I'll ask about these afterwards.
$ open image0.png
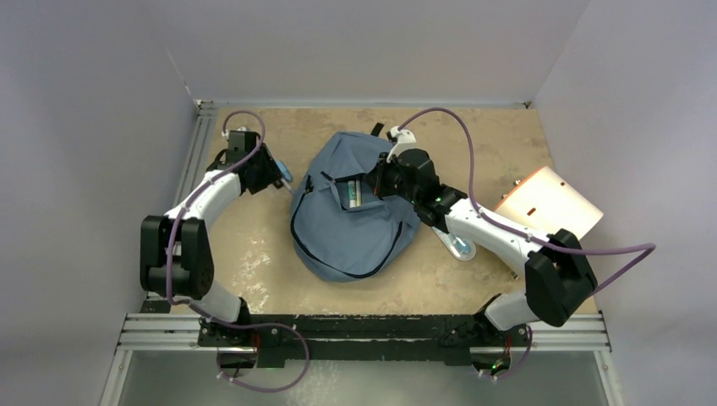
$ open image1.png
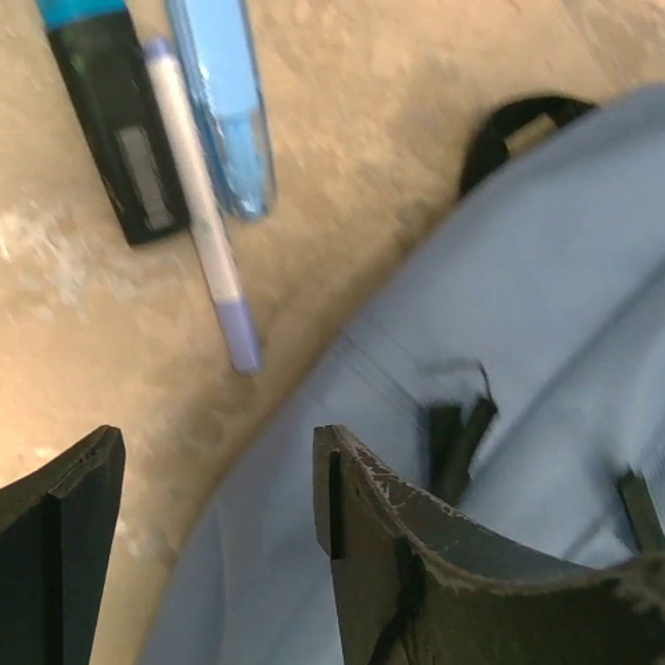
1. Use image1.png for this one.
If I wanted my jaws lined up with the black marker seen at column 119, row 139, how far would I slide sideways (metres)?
0.037 m left
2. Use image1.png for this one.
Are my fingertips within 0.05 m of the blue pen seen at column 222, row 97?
No
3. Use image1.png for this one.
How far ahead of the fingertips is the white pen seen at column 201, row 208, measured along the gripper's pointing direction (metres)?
0.096 m
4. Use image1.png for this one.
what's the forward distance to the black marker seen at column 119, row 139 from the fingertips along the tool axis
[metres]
0.096 m
